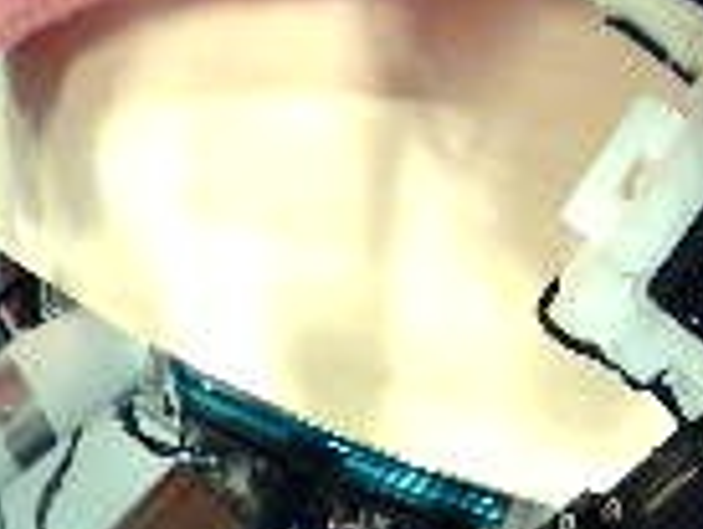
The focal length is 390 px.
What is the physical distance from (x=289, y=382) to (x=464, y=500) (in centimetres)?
16.0

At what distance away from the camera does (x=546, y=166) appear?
115 millimetres

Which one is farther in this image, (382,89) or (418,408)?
(418,408)

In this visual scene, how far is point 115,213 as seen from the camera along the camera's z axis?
0.241 meters

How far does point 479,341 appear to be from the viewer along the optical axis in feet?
0.482

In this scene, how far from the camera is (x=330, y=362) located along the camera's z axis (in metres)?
0.190

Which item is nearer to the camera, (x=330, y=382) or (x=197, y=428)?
(x=330, y=382)

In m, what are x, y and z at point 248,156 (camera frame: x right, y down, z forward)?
(-0.046, -0.048, 0.173)

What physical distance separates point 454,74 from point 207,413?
0.365 m

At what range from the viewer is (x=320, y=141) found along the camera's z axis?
15.3cm

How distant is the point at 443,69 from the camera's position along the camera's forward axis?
0.399 feet

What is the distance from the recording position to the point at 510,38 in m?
0.108

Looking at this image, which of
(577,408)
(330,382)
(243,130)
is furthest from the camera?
(330,382)

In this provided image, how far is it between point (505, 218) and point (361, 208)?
56 millimetres

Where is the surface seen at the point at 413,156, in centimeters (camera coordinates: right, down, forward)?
(2.1, -3.9, 13.7)

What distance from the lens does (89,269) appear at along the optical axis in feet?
0.937

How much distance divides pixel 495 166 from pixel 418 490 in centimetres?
25.0

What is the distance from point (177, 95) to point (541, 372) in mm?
212

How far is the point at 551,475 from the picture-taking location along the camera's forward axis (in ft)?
0.491

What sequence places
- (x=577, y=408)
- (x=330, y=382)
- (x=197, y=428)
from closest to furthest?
(x=577, y=408), (x=330, y=382), (x=197, y=428)

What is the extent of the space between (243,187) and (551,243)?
0.135 metres

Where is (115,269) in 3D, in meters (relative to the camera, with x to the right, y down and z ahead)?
(-0.169, 0.000, 0.263)

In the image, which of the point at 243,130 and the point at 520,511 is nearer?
the point at 243,130
